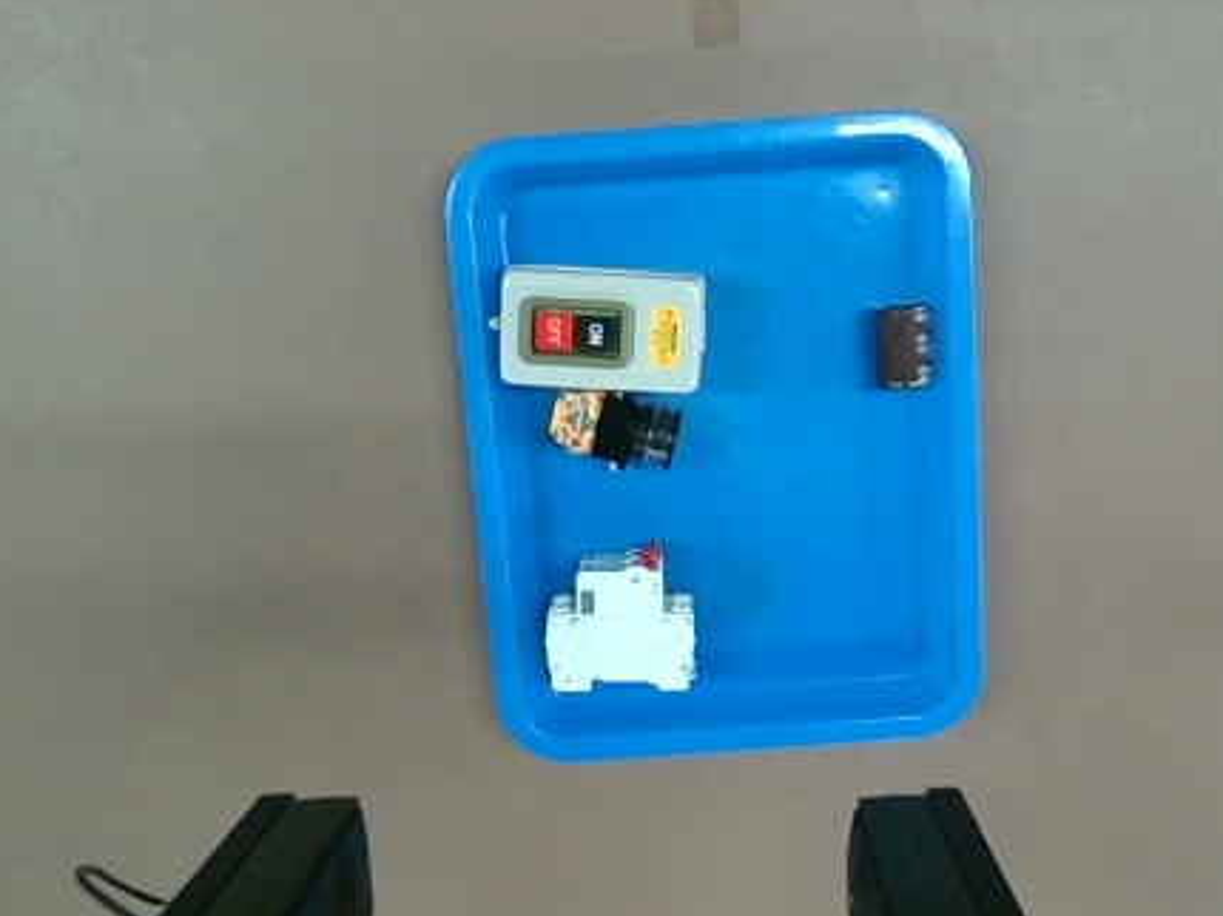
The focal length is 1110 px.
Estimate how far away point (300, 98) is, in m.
0.57
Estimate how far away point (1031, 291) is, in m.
0.59
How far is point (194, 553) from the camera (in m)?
0.61
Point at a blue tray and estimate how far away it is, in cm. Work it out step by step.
Location: (814, 510)
Opposite edges: (703, 127), (748, 746)
Apparent size = √((748 − 703)² + (746 − 127)²) = 621 px
Physical size ≈ 33.0 cm
Distance from the camera = focal length × physical size ÷ apparent size = 1110 × 33.0 ÷ 621 = 59.0 cm
